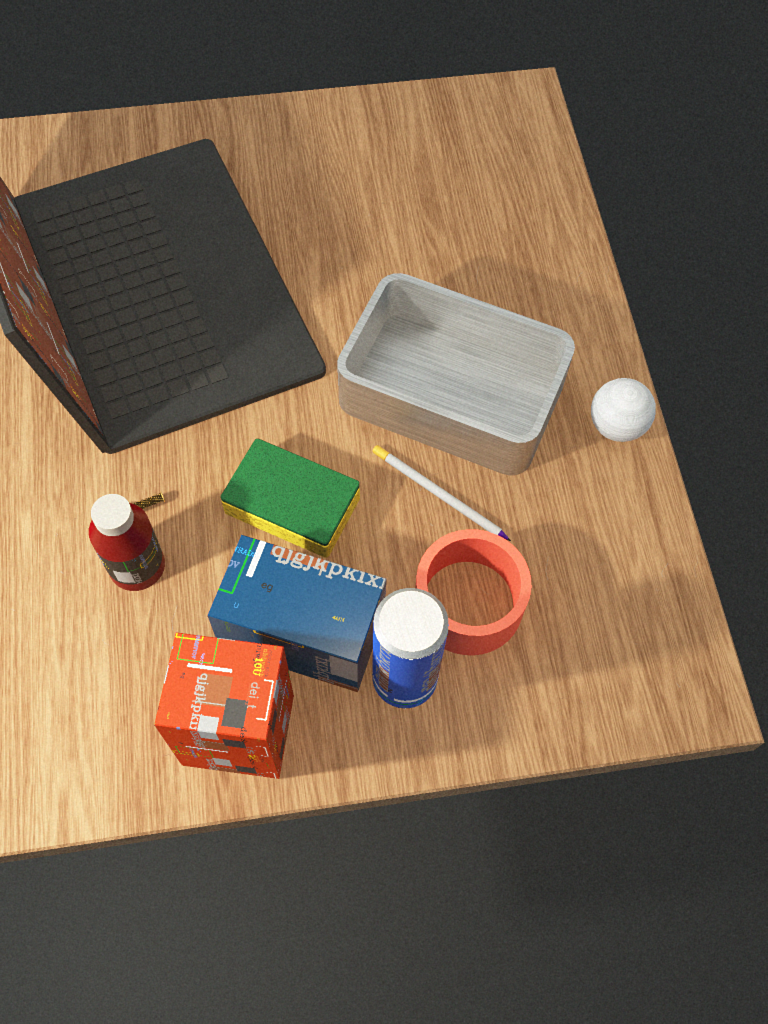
**The ball at (623, 410) — depth? [cm]**
91.5 cm

**Tell me which of the box at (226, 705) and the sponge at (291, 497) is more distant from the lens.**
the sponge

**Is the surface at (420, 1013) more distant from the camera than 100 cm? Answer yes or no.**
yes

**Tell me the distance between the camera and the surface at (169, 440). [cm]**
95.4 cm

**What's the distance from my viewpoint to the surface at (404, 653)? [cm]**
73.0 cm

**Along the viewing direction, how far away is the surface at (202, 350)? [cm]**
98.3 cm

**From the box at (226, 705), how far is the ball at (623, 410)? [cm]**
43.2 cm

**distance camera the surface at (489, 400)
[cm]**
97.5 cm

